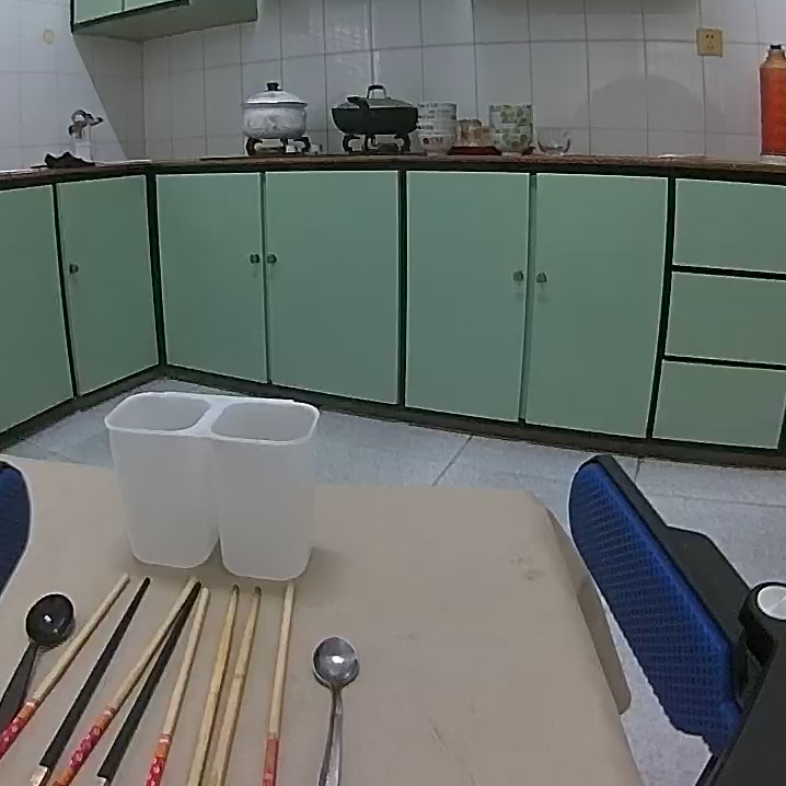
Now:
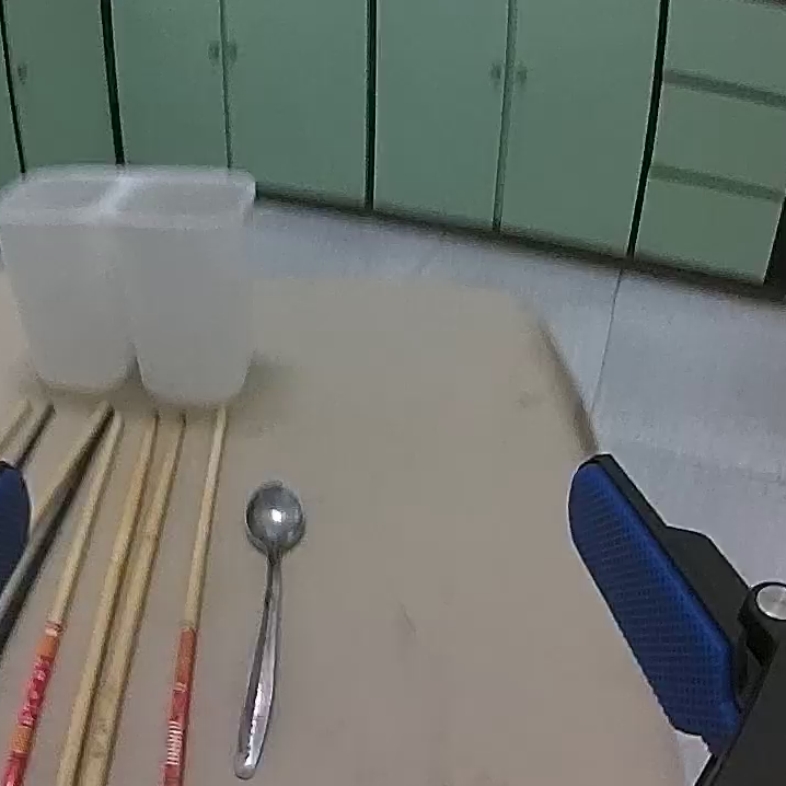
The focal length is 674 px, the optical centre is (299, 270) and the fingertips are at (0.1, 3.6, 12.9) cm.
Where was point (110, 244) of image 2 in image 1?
[205, 454]
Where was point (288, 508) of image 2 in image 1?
[346, 655]
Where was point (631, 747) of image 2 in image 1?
out of view
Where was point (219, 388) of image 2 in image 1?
[288, 569]
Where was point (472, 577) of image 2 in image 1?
[489, 700]
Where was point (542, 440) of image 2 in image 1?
[547, 604]
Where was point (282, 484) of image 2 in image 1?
[341, 638]
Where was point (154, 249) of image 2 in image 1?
[242, 459]
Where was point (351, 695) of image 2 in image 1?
[397, 780]
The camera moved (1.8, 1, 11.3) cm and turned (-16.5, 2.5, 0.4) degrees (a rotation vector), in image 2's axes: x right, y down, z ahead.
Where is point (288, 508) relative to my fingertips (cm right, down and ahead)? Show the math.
In image 1: (346, 655)
Lens distortion: too large to triangulate
Depth: about 31.1 cm
Right of the camera: about -0.5 cm
Down from the camera: about 11.5 cm
Offset = (right, down, depth) - fingertips = (-0.5, 11.5, 31.1) - (0.1, 3.6, 12.9) = (-0.6, 7.9, 18.2) cm
Would closing now pinch that exact spot? no
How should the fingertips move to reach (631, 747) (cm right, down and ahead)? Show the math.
In image 1: out of view, so can't triangulate
Depth: about 18.5 cm
Right of the camera: about 12.6 cm
Down from the camera: about 18.1 cm
Offset = (right, down, depth) - fingertips = (12.6, 18.1, 18.5) - (0.1, 3.6, 12.9) = (12.5, 14.5, 5.6) cm
Would closing now pinch that exact spot? no
